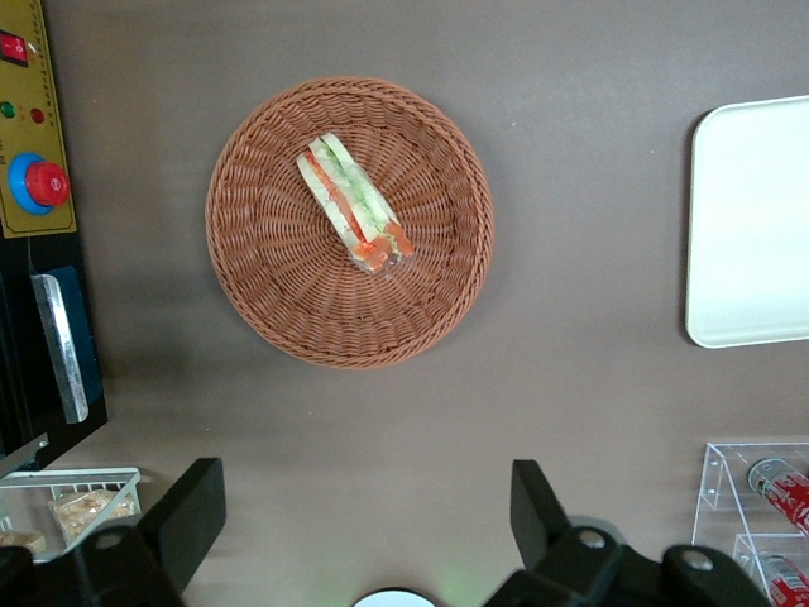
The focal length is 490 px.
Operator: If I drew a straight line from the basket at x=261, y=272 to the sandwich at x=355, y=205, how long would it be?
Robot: approximately 16.7 cm
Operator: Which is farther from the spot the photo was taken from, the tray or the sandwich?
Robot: the tray
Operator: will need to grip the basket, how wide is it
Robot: approximately 29.0 cm
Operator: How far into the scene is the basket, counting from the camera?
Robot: approximately 54.4 cm
